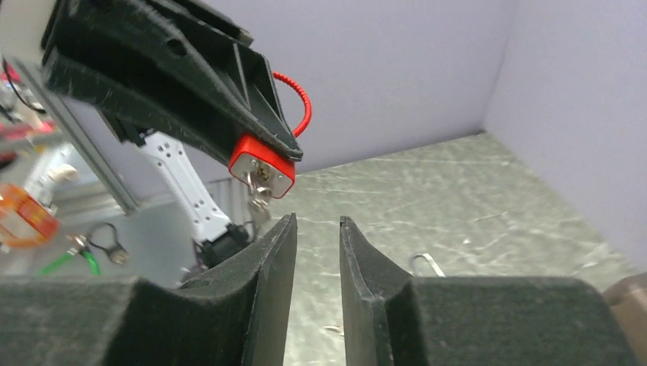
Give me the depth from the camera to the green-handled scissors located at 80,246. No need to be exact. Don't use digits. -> twenty-nine inches
